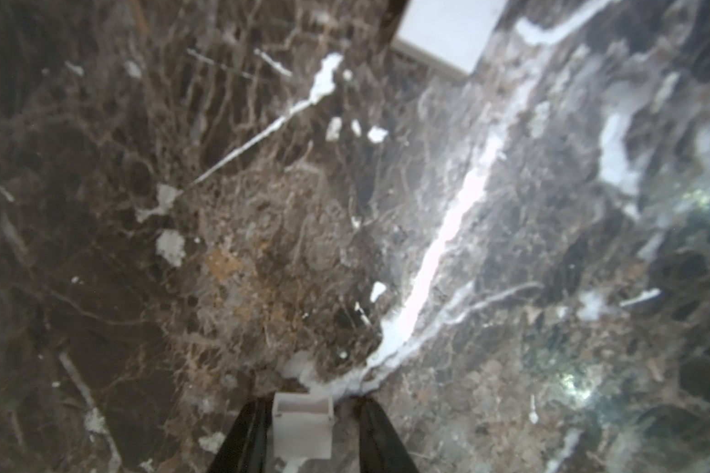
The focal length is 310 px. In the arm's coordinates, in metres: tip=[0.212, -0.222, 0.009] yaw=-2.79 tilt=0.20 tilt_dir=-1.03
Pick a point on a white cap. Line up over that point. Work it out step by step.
White cap: at (303, 427)
Going straight down, the gripper lands at: (310, 419)
Gap right in the image ~ -0.003 m
Gap up in the image ~ -0.003 m
Image right, in the arm's axes = (cos(yaw), sin(yaw)) = (cos(-2.79), sin(-2.79)) = (-0.939, -0.344)
Image up, in the arm's axes = (-sin(yaw), cos(yaw)) = (0.344, -0.939)
Move = gap right * image right + gap up * image up = -0.003 * (-0.939, -0.344) + (-0.003) * (0.344, -0.939) = (0.002, 0.004) m
New position = tip + move = (0.212, -0.222) + (0.002, 0.004) = (0.214, -0.218) m
Distance to move = sqrt(0.002**2 + 0.004**2) = 0.004 m
Lined up before moving (within 0.02 m)? 0.004 < 0.02, so yes
